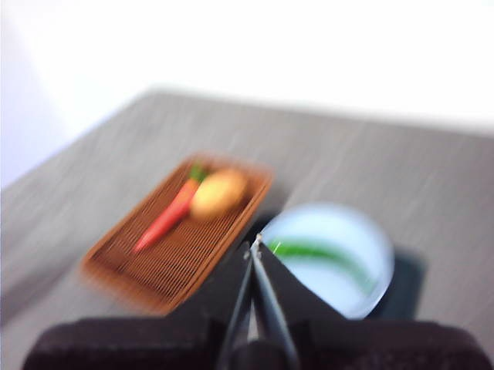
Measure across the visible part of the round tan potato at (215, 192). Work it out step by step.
Real size ≈ 7.2 cm
Edges: (206, 176), (227, 211)
Size in pixels = √((227 − 206)² + (211 − 176)²) = 41 px
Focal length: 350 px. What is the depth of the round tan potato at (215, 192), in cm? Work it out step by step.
Distance from the camera = focal length × real size ÷ size in pixels = 350 × 7.2 ÷ 41 = 61.5 cm
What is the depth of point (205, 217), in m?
0.58
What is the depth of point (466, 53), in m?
0.62
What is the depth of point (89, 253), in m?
0.53
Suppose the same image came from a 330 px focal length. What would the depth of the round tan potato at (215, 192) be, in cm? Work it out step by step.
Distance from the camera = focal length × real size ÷ size in pixels = 330 × 7.2 ÷ 41 = 58.0 cm
